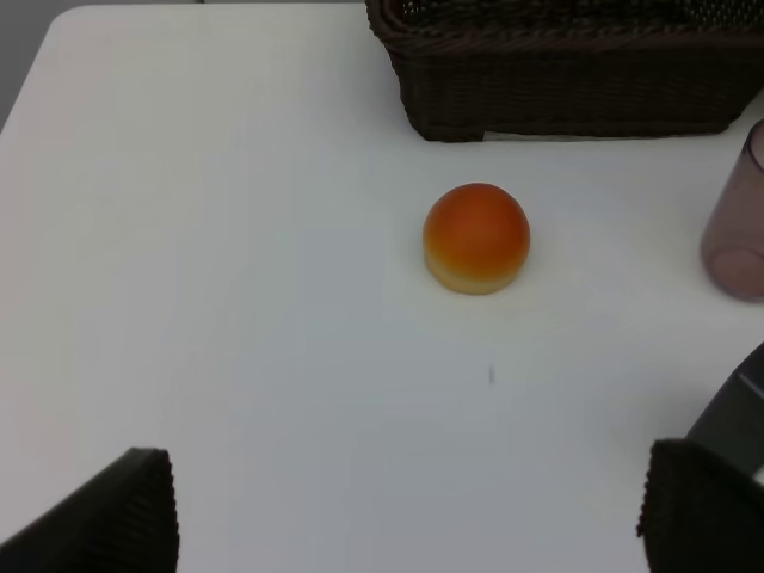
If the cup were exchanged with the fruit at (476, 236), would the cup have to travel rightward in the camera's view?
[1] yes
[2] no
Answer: 2
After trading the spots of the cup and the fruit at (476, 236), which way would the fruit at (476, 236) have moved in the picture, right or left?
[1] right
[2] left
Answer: 1
